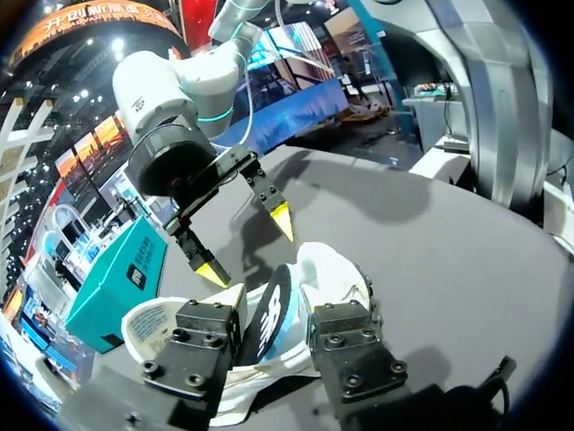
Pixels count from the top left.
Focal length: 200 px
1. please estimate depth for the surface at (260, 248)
364 mm.
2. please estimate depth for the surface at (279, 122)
2318 mm.
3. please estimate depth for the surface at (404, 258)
210 mm.
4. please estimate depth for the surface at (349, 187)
385 mm.
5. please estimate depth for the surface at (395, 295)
181 mm.
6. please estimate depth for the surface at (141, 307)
93 mm.
